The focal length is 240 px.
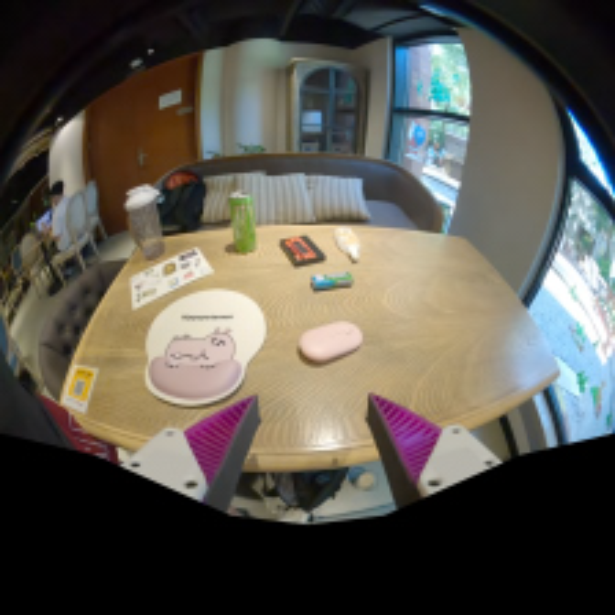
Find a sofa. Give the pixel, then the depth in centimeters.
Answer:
(385, 182), 141.5 centimeters

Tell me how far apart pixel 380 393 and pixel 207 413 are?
0.805 feet

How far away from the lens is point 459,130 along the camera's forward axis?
3.582ft

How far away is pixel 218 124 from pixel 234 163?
154.2 centimetres

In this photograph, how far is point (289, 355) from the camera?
36.7 centimetres

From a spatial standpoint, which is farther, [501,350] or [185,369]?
[501,350]

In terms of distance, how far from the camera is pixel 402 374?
341 millimetres

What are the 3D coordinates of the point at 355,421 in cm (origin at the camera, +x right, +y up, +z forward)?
(6.3, -15.2, 28.9)

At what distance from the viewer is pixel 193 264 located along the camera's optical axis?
54.8 centimetres

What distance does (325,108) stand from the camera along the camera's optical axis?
1.880 metres

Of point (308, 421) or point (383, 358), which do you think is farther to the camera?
point (383, 358)

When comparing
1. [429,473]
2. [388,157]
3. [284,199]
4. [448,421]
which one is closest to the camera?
[429,473]

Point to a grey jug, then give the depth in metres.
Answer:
(144,215), 0.481 metres

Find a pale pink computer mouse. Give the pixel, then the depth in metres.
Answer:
(330, 341), 0.361 metres

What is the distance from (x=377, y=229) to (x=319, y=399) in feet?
1.943

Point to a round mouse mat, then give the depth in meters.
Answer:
(204,350), 0.362 meters

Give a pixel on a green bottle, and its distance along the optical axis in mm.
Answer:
(242, 221), 519 mm

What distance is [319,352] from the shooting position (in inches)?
13.77

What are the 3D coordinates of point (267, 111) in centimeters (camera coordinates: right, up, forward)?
(-47.5, 230.6, 208.1)

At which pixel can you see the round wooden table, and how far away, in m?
[413, 297], 0.476 m

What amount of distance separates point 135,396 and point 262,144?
2.964 m

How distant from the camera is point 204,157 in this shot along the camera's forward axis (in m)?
2.361

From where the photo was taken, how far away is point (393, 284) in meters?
0.509
